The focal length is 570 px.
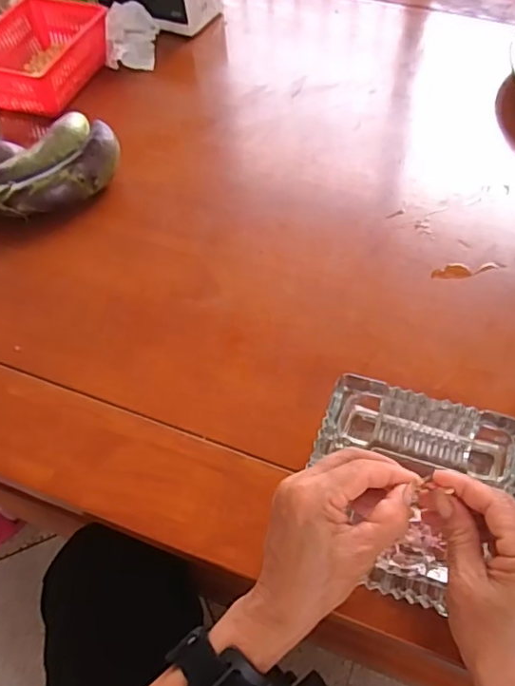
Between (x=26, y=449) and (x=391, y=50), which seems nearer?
(x=26, y=449)

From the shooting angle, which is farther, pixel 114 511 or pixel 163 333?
pixel 163 333

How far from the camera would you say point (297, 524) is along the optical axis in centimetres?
30.4

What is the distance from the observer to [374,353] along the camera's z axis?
1.603ft

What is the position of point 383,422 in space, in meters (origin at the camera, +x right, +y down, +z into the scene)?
(0.099, 0.062, 0.437)

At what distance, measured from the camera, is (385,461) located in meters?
0.339

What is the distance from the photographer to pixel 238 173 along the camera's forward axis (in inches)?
25.14

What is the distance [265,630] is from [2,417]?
290mm

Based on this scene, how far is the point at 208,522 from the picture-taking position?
0.409 meters

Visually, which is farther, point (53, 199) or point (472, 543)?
point (53, 199)

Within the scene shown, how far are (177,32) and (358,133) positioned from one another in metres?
0.312

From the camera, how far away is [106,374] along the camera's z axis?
49.3 cm

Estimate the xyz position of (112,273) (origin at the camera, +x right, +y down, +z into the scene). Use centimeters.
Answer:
(-13.5, -6.4, 56.1)

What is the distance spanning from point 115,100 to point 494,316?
0.522 m

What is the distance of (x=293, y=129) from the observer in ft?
2.203

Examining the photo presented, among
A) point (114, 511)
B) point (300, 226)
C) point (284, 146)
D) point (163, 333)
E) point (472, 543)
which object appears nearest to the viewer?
point (472, 543)

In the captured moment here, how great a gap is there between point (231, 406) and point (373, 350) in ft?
0.435

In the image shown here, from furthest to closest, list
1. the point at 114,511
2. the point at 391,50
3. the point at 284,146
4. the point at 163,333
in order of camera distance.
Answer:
1. the point at 391,50
2. the point at 284,146
3. the point at 163,333
4. the point at 114,511

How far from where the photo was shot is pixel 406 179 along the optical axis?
61.6 cm

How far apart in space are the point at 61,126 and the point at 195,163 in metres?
0.139

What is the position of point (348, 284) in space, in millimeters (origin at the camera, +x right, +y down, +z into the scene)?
(85, -53, 536)

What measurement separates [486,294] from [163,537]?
35.0 centimetres

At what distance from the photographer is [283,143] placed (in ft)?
2.160
